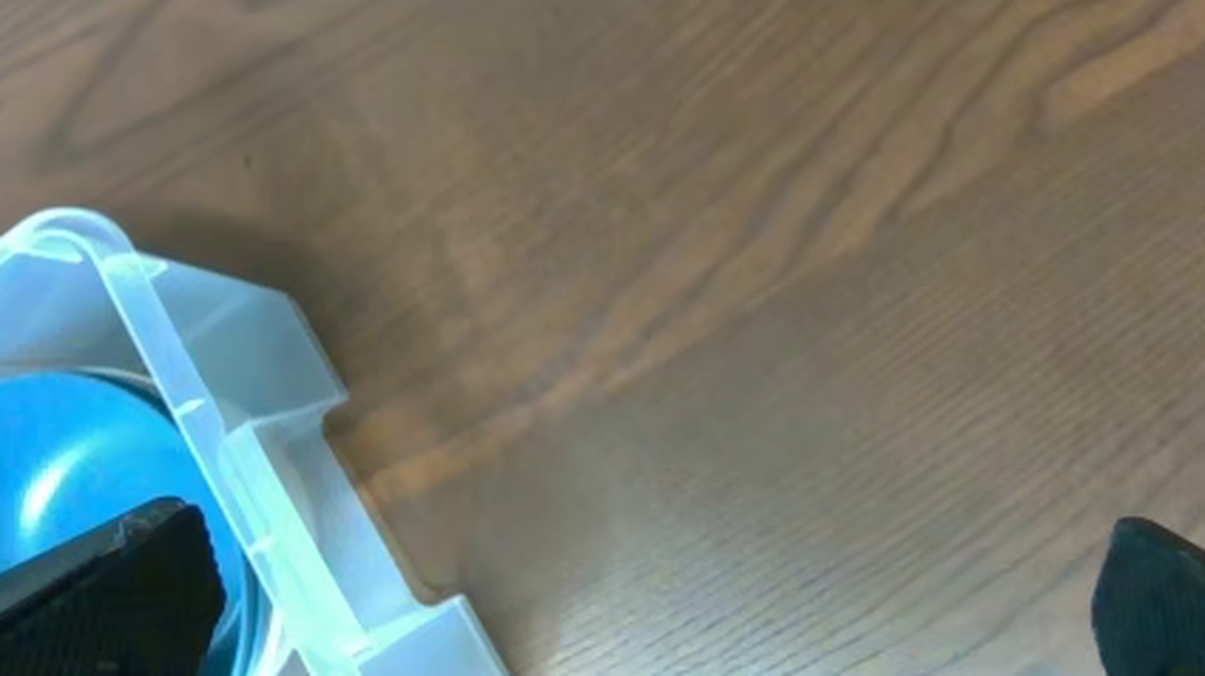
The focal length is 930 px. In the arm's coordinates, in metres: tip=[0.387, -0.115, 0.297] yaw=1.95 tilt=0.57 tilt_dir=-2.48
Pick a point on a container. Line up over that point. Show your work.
Container: pixel (61, 299)
Where the gripper would land: (771, 415)
Offset right in the picture ~ -0.262 m
Offset up in the picture ~ 0.044 m
Picture right, in the arm's axes = (cos(yaw), sin(yaw)) = (cos(1.95), sin(1.95)) = (-0.370, 0.929)
Picture up, in the arm's axes = (-sin(yaw), cos(yaw)) = (-0.929, -0.370)
Move = offset right * picture right + offset up * picture up = -0.262 * (-0.370, 0.929) + 0.044 * (-0.929, -0.370) = (0.056, -0.260) m
New position = tip + move = (0.387, -0.115) + (0.056, -0.260) = (0.443, -0.375) m
Distance to move = sqrt(0.056**2 + (-0.260)**2) = 0.266 m
Lined up already (within 0.02 m)? 0.266 >= 0.02, so no
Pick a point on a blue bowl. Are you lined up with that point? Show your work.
Blue bowl: pixel (55, 450)
Where the gripper would land: (771, 415)
Offset right in the picture ~ -0.301 m
Offset up in the picture ~ -0.017 m
Picture right, in the arm's axes = (cos(yaw), sin(yaw)) = (cos(1.95), sin(1.95)) = (-0.370, 0.929)
Picture up, in the arm's axes = (-sin(yaw), cos(yaw)) = (-0.929, -0.370)
Move = offset right * picture right + offset up * picture up = -0.301 * (-0.370, 0.929) + (-0.017) * (-0.929, -0.370) = (0.127, -0.273) m
New position = tip + move = (0.387, -0.115) + (0.127, -0.273) = (0.514, -0.388) m
Distance to move = sqrt(0.127**2 + (-0.273)**2) = 0.301 m
Lined up (within 0.02 m)? 0.301 >= 0.02, so no
